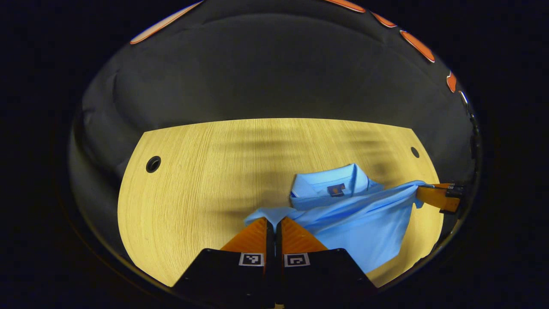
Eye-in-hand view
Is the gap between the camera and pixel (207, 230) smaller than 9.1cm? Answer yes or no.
No
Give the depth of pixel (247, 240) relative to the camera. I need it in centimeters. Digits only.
9.1
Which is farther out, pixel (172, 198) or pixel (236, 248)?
pixel (172, 198)
